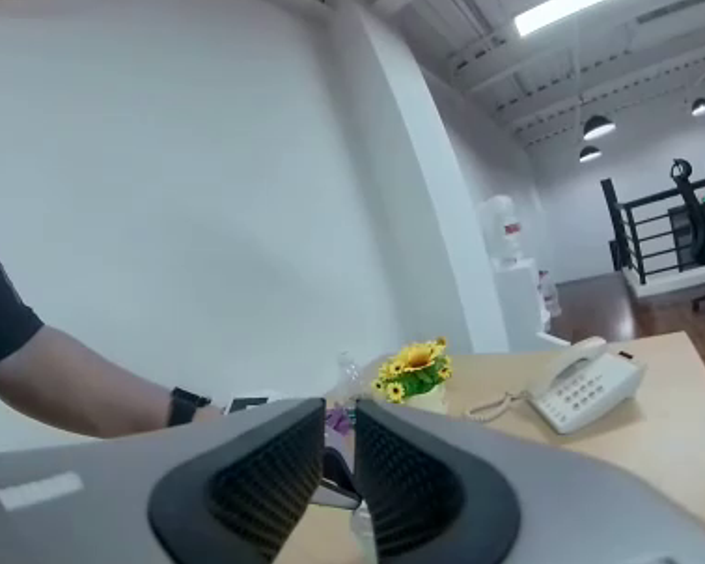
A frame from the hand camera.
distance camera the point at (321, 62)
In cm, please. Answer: 122.3 centimetres.
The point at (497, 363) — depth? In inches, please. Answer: 29.8 inches.
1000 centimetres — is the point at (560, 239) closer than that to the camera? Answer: Yes.
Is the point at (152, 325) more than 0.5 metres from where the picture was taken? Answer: Yes.
